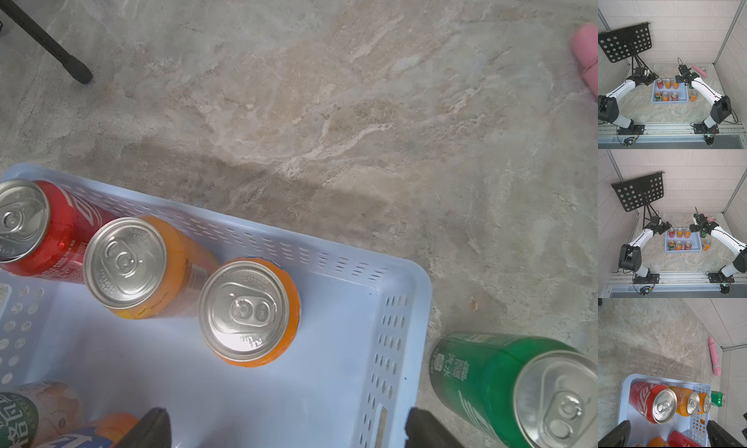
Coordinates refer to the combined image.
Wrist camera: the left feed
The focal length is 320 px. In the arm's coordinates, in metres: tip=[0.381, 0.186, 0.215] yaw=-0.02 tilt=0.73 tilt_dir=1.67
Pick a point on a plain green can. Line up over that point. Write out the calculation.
Plain green can: at (532, 397)
Going straight down, the gripper lands at: (309, 365)
Gap right in the picture ≈ 0.122 m
Gap up in the picture ≈ -0.005 m
Picture right, in the arm's axes = (cos(yaw), sin(yaw)) = (cos(-0.02), sin(-0.02)) = (1.000, -0.020)
Picture up, in the arm's axes = (-sin(yaw), cos(yaw)) = (0.020, 1.000)
Move = gap right × picture right + gap up × picture up = 0.122 × (1.000, -0.020) + (-0.005) × (0.020, 1.000) = (0.122, -0.007) m
New position = tip + move = (0.381, 0.186) + (0.122, -0.007) = (0.503, 0.179) m
Distance to move = √(0.122² + (-0.007)²) = 0.122 m
Lined up before the move (within 0.02 m)? 0.122 ≥ 0.02, so no
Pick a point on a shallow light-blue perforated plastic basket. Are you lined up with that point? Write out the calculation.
Shallow light-blue perforated plastic basket: at (401, 280)
Going straight down, the gripper lands at: (309, 365)
Gap right in the picture ≈ 0.070 m
Gap up in the picture ≈ 0.061 m
Picture right, in the arm's axes = (cos(yaw), sin(yaw)) = (cos(-0.02), sin(-0.02)) = (1.000, -0.020)
Picture up, in the arm's axes = (-sin(yaw), cos(yaw)) = (0.020, 1.000)
Move = gap right × picture right + gap up × picture up = 0.070 × (1.000, -0.020) + 0.061 × (0.020, 1.000) = (0.071, 0.060) m
New position = tip + move = (0.381, 0.186) + (0.071, 0.060) = (0.452, 0.246) m
Distance to move = √(0.071² + 0.060²) = 0.093 m
Lined up (within 0.02 m)? 0.093 ≥ 0.02, so no
